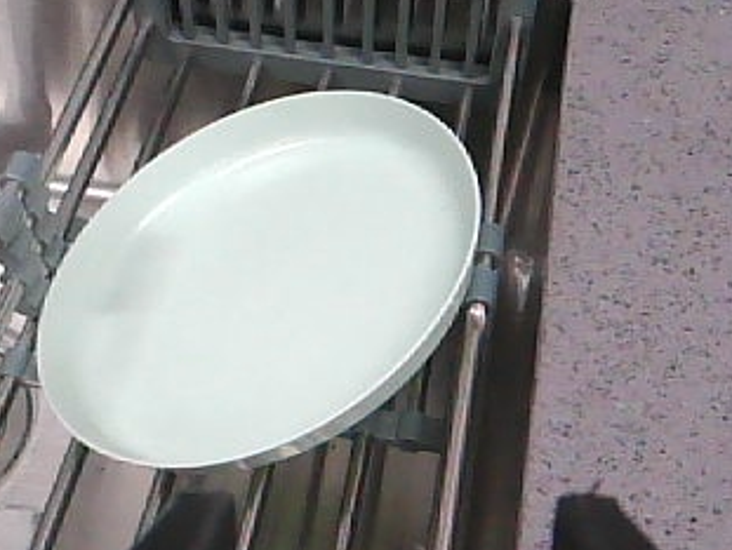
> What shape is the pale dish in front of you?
It is round, with a low raised rim.
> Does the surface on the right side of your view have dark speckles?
Yes, it is covered in small dark speckles.
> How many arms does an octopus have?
An octopus has eight arms.
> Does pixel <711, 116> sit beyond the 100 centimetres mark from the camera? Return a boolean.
false
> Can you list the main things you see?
I see a pale round dish, a metal rack with grey plastic parts, part of a metal sink, and a speckled countertop.
